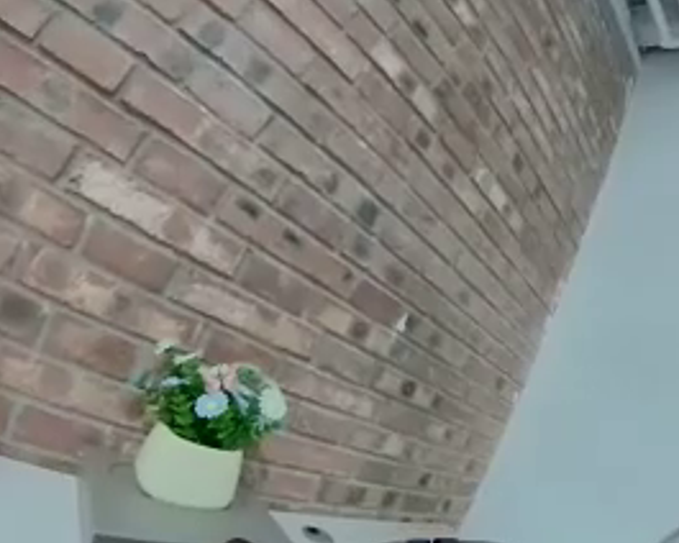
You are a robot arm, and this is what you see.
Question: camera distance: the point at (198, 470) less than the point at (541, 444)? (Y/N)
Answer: Y

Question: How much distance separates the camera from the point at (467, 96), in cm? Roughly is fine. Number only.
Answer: 75

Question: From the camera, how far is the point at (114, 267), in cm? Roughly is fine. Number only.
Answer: 46

